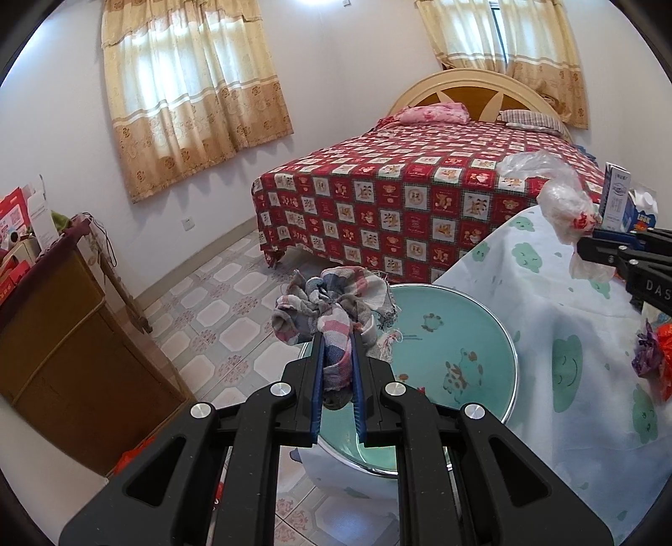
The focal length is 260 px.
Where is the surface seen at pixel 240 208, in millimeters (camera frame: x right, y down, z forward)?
(-817, -579, 2041)

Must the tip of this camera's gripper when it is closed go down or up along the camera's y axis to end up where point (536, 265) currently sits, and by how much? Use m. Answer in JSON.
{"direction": "up", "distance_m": 0.049}

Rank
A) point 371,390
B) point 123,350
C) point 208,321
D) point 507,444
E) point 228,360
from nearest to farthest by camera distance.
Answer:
point 507,444 < point 371,390 < point 123,350 < point 228,360 < point 208,321

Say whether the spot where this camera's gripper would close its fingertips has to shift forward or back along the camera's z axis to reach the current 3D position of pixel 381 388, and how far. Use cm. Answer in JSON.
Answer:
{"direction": "back", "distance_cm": 5.1}

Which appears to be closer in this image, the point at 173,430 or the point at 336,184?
the point at 173,430

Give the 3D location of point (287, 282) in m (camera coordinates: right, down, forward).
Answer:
(-0.277, 0.036, 1.440)

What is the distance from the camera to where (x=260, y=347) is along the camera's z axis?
1084 millimetres

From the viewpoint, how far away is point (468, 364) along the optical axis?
0.292 m

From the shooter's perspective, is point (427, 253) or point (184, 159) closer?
point (427, 253)

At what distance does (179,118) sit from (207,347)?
1.555m

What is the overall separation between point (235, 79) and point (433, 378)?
7.570ft

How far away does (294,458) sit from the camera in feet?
1.227

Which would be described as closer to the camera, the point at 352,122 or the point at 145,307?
the point at 145,307

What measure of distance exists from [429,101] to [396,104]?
1.249 feet

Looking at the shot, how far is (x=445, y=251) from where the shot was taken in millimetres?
791

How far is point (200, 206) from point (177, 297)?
0.717 meters

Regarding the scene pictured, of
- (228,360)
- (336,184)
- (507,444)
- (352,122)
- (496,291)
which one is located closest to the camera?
(507,444)

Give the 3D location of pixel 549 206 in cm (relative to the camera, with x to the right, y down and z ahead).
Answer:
(16.3, -5.3, 14.3)

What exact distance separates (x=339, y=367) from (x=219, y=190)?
210.1cm

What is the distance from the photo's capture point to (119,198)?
1217mm

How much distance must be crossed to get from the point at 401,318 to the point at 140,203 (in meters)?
1.846

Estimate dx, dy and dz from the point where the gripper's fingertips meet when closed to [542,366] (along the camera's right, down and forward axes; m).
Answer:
(0.174, 0.042, 0.027)

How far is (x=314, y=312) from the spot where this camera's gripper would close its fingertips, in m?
0.027

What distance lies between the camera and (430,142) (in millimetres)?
1100

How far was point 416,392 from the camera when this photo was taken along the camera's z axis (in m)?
0.073

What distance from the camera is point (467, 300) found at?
269 mm

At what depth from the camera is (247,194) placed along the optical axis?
2.057 metres
